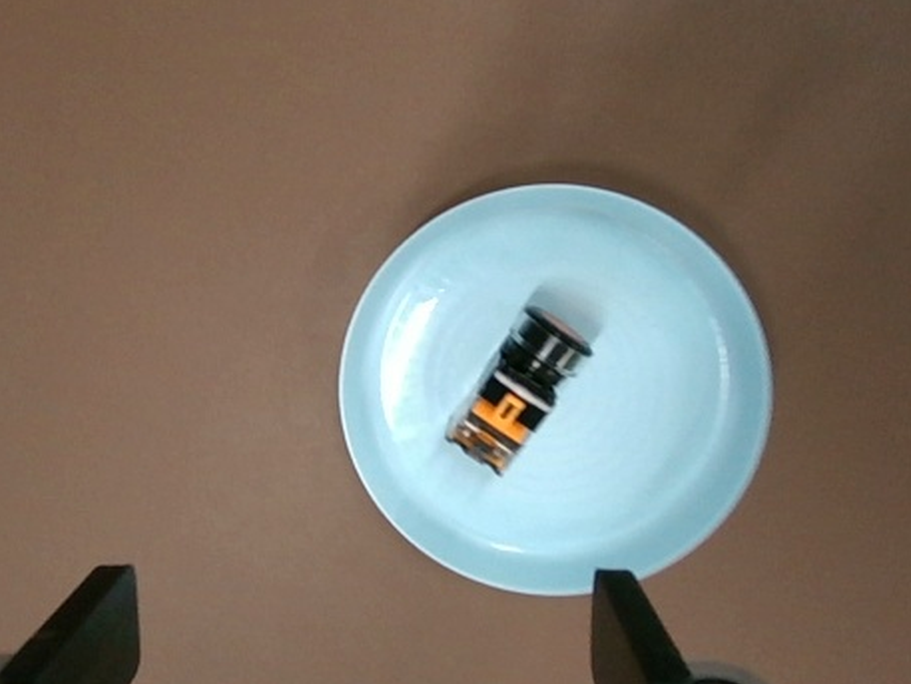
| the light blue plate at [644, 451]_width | 0.186 meters |
